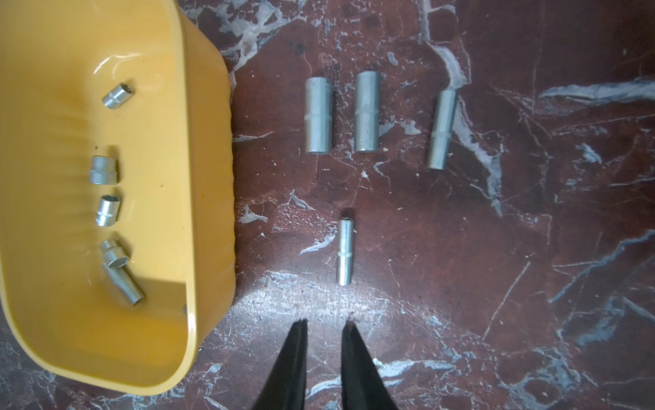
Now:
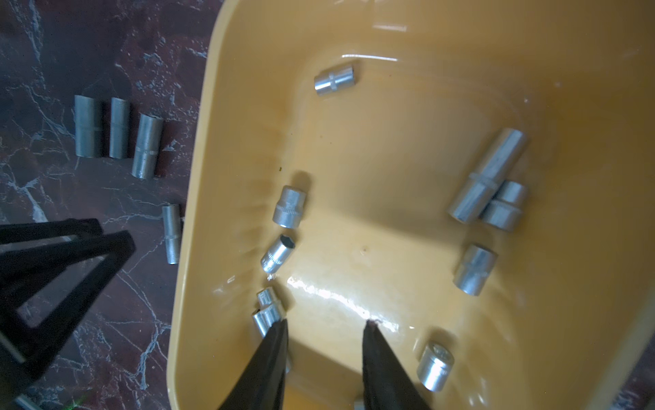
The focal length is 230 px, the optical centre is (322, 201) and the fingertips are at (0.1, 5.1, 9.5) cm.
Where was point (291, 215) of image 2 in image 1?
[103, 175]
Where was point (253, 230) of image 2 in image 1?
[80, 196]
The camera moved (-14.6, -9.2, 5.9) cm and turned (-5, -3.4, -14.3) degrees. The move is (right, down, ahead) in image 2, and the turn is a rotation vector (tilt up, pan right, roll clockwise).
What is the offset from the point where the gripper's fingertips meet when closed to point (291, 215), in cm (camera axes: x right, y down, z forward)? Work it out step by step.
Same point in image 1: (103, 175)
Lens distortion: small
Corrected for the turn = (103, 175) rotated by (5, 3.4, 14.3) degrees = (138, 106)
Shift in x = 138 - 291 = -153 px
Pixels from centre = 138 - 322 = -184 px
Depth = (focal length * move right - pixels from centre * move ahead) / shift = (230 * (-14.6) - (-184) * 5.9) / (-153) = (-3358 - (-1085.6)) / (-153) = -2272.4 / (-153) = 14.9 cm
Right of the camera = (x - centre x) * depth / focal length = (291 - 322) * 14.9 / 230 = -2.0 cm
Down from the camera = (y - centre y) * depth / focal length = (215 - 201) * 14.9 / 230 = 0.9 cm
From the fingertips = (right, down, depth) - fingertips = (-2.0, 0.9, 14.9) - (0.1, 5.1, 9.5) = (-2.1, -4.2, 5.4) cm
Would closing now pinch that exact spot? no
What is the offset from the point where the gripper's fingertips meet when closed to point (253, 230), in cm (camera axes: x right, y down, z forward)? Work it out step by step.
Same point in image 1: (80, 196)
Lens distortion: small
Corrected for the turn = (80, 196) rotated by (5, 3.4, 14.3) degrees = (114, 121)
Shift in x = 114 - 253 = -139 px
Pixels from centre = 114 - 322 = -208 px
Depth = (focal length * move right - pixels from centre * move ahead) / shift = (230 * (-14.6) - (-208) * 5.9) / (-139) = (-3358 - (-1227.2)) / (-139) = -2130.8 / (-139) = 15.3 cm
Right of the camera = (x - centre x) * depth / focal length = (253 - 322) * 15.3 / 230 = -4.6 cm
Down from the camera = (y - centre y) * depth / focal length = (230 - 201) * 15.3 / 230 = 1.9 cm
From the fingertips = (right, down, depth) - fingertips = (-4.6, 1.9, 15.3) - (0.1, 5.1, 9.5) = (-4.7, -3.2, 5.8) cm
Would closing now pinch that exact spot? no
